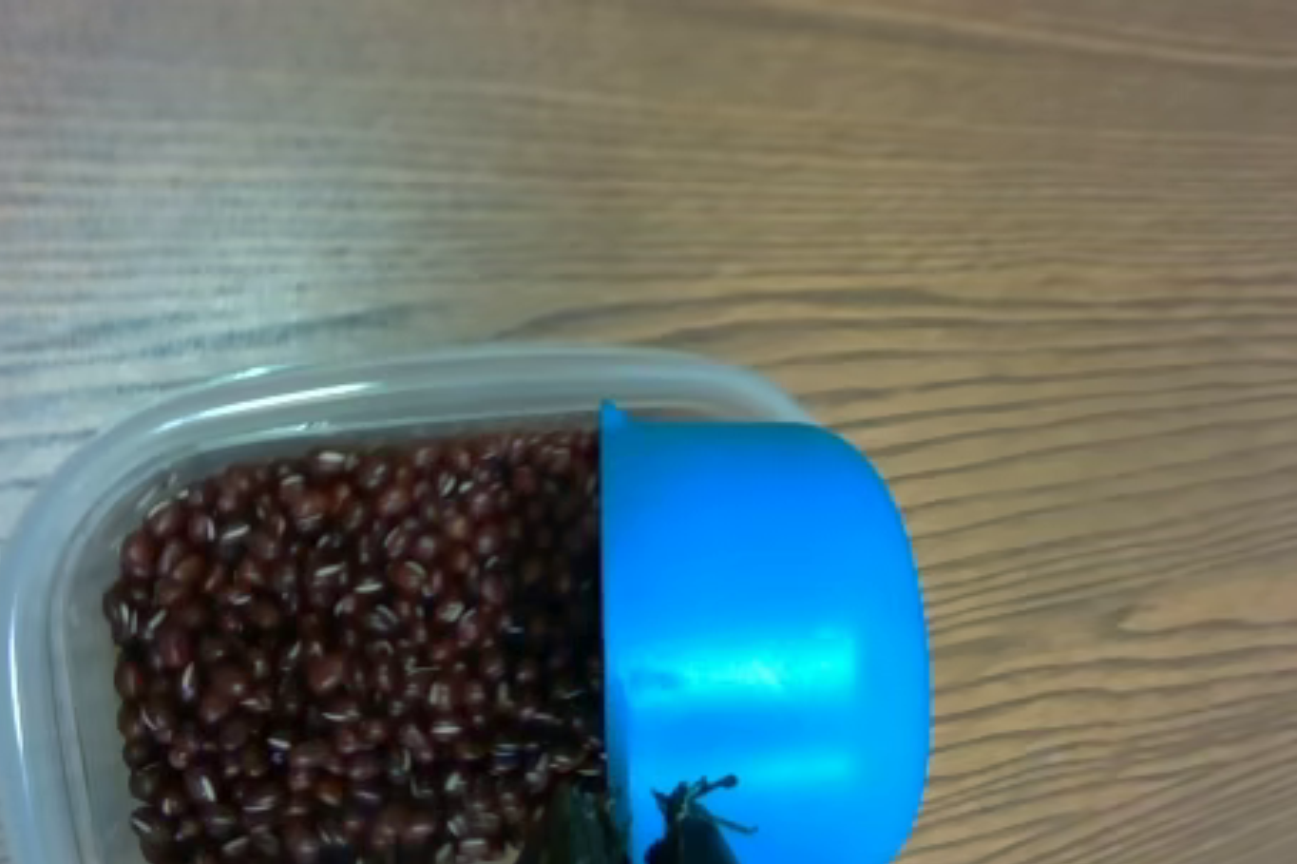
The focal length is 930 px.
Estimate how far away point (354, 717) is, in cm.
17.4
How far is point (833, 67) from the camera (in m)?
0.279
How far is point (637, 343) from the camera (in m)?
0.255
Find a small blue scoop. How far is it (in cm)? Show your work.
Position in the image: (765, 628)
Endpoints: (604, 655), (923, 647)
Size in pixels = sqrt((923 - 604)^2 + (655 - 647)^2) = 319 px
Actual size ≈ 4.2 cm
Depth = focal length * actual size / size in pixels = 930 * 4.2 / 319 = 12.2 cm
